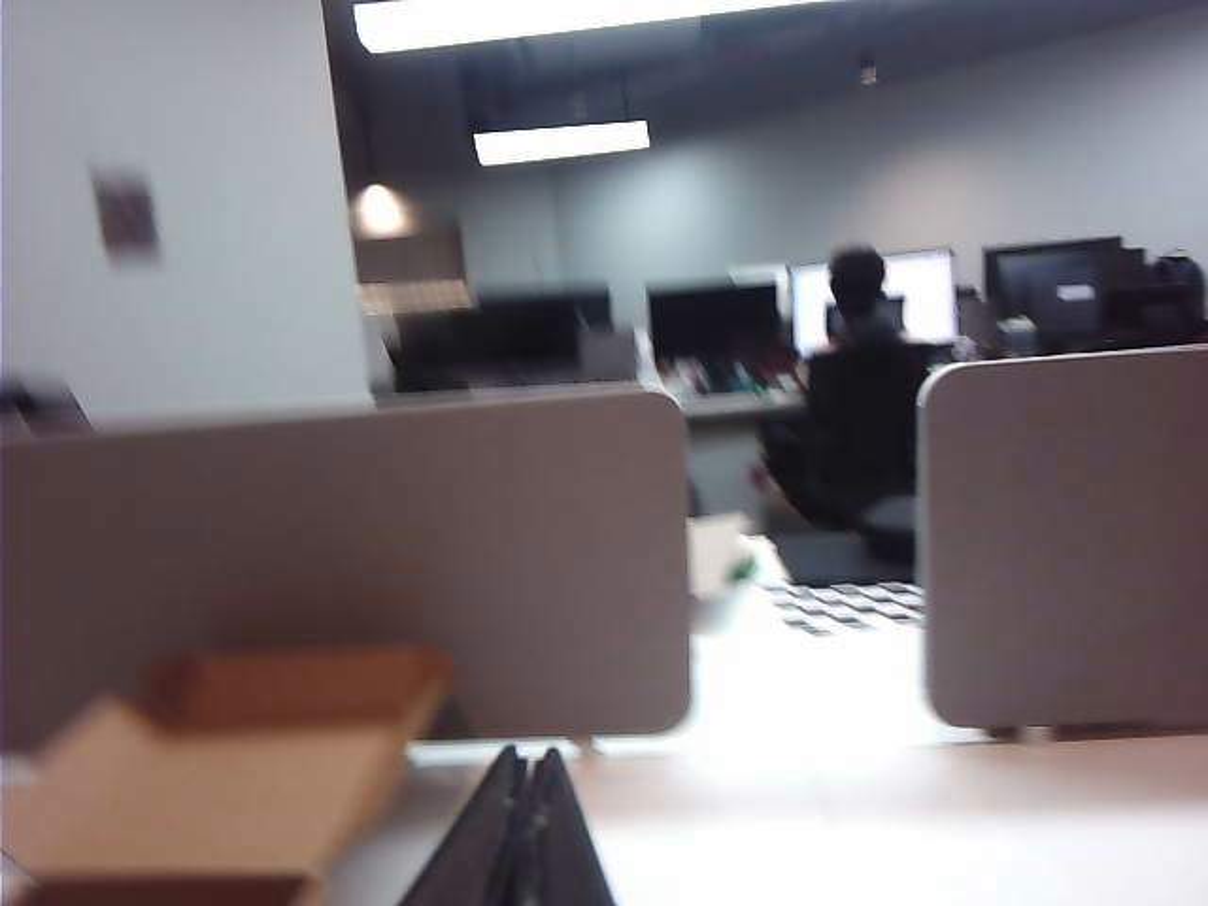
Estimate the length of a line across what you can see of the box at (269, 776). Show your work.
Actual size ≈ 27.0 cm
Edges: (36, 776), (397, 776)
Size in the image = 397 - 36 = 361 px
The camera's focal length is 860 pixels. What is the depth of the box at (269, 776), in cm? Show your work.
Distance from the camera = focal length * actual size / size in the image = 860 * 27.0 / 361 = 64.3 cm
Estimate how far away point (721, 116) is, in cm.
496.3
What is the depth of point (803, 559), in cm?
132.0
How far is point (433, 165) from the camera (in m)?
5.132
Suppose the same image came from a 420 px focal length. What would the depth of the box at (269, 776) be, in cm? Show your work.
Distance from the camera = focal length * actual size / size in the image = 420 * 27.0 / 361 = 31.4 cm
